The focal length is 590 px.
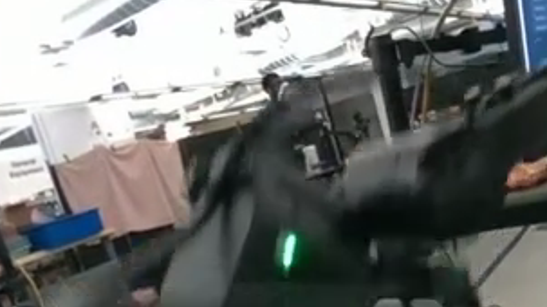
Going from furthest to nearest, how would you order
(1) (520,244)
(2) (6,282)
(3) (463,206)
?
(1) (520,244) > (2) (6,282) > (3) (463,206)

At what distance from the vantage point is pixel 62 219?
479.7 cm

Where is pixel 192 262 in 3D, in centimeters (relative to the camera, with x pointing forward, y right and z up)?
(24.2, -3.3, -4.5)

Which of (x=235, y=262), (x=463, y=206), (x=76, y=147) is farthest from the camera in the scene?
(x=76, y=147)

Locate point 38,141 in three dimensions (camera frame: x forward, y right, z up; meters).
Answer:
(5.330, -1.973, 0.078)

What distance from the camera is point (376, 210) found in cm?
26.8

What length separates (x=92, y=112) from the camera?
553.3 cm

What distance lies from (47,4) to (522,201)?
4513mm

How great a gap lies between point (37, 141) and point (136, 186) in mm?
1049

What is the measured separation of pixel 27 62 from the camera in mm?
5113

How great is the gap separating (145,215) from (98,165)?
65.1cm

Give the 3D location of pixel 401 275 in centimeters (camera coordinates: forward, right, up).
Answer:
(26.0, 5.9, -5.6)

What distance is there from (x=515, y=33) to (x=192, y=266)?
2.800 ft

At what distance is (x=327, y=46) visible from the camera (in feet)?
18.16

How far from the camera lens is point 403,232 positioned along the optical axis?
0.27 meters

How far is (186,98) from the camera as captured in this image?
562.7cm

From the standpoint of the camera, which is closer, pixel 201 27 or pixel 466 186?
pixel 466 186

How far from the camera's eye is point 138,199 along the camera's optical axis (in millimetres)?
6013

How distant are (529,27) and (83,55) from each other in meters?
4.83

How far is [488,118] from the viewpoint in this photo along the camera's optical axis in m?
0.32

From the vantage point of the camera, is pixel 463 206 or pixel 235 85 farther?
pixel 235 85

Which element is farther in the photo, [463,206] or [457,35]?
[457,35]

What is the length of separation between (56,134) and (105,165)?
25.21 inches
